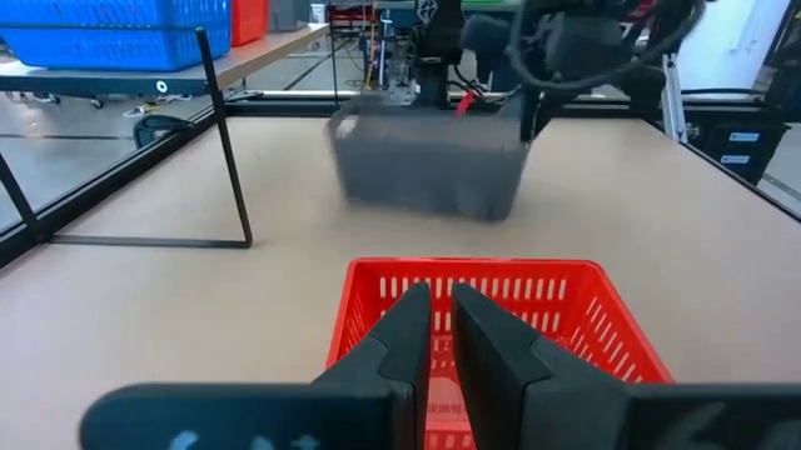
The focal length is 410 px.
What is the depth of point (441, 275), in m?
0.25
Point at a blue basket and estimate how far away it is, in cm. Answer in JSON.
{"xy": [59, 48], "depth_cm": 34.5}
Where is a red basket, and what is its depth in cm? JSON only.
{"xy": [560, 295], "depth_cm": 25.7}
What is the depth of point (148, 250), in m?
0.38
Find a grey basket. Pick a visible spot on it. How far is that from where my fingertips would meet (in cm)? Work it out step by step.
Where the fingertips would meet: pixel (441, 299), depth ≈ 11.0 cm
Grey basket: pixel (427, 160), depth ≈ 40.5 cm
Ahead = object depth − fingertip depth = 40.5 − 11.0 = 29.5 cm
Right of the fingertips ≈ 1.3 cm
Down from the fingertips ≈ -8.7 cm
Straight-line distance = √(ahead² + right² + down²) = √(29.5² + 1.3² + (-8.7)²) = 30.8 cm
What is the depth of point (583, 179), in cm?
51.0
